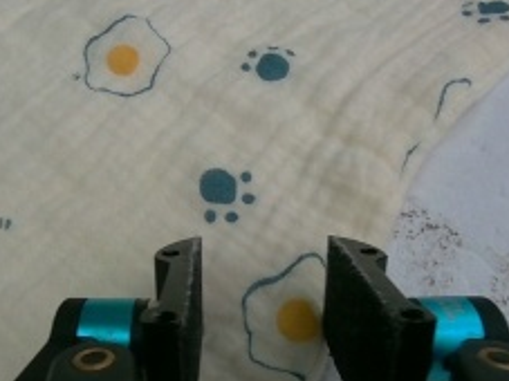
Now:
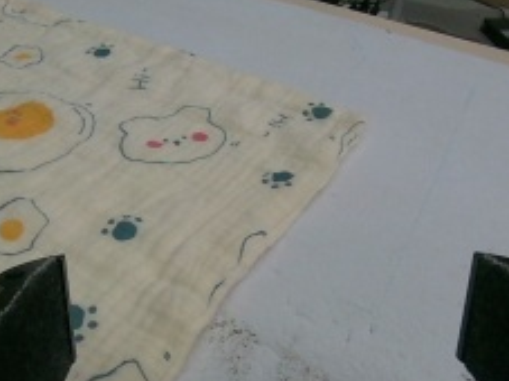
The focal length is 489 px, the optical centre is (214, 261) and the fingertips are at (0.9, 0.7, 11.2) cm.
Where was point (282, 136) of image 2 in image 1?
out of view
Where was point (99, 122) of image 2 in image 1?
out of view
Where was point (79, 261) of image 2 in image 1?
[218, 107]
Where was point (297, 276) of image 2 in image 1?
out of view
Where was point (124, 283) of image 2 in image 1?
[282, 141]
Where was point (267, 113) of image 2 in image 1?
out of view
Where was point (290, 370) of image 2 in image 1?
out of view
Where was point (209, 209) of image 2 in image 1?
[388, 45]
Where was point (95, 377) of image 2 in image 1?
[264, 281]
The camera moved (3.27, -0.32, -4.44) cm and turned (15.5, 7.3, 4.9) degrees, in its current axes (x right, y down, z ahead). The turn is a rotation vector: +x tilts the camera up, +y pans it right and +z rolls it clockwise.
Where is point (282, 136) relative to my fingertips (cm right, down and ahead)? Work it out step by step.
In image 1: out of view, so can't triangulate
Depth ≈ 25.6 cm
Right of the camera = (x − centre x) × depth ÷ focal length = (282 − 214) × 25.6 ÷ 489 = 3.6 cm
Down from the camera = (y − centre y) × depth ÷ focal length = (136 − 261) × 25.6 ÷ 489 = -6.5 cm
Offset = (right, down, depth) − fingertips = (3.6, -6.5, 25.6) − (0.9, 0.7, 11.2) = (2.7, -7.2, 14.4) cm
If I closed now, would that point be between the fingertips? no
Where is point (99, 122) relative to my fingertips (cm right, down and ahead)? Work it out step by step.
In image 1: out of view, so can't triangulate
Depth ≈ 25.8 cm
Right of the camera = (x − centre x) × depth ÷ focal length = (99 − 214) × 25.8 ÷ 489 = -6.1 cm
Down from the camera = (y − centre y) × depth ÷ focal length = (122 − 261) × 25.8 ÷ 489 = -7.3 cm
Offset = (right, down, depth) − fingertips = (-6.1, -7.3, 25.8) − (0.9, 0.7, 11.2) = (-7.0, -8.0, 14.6) cm
If I closed now, would that point be between the fingertips? no
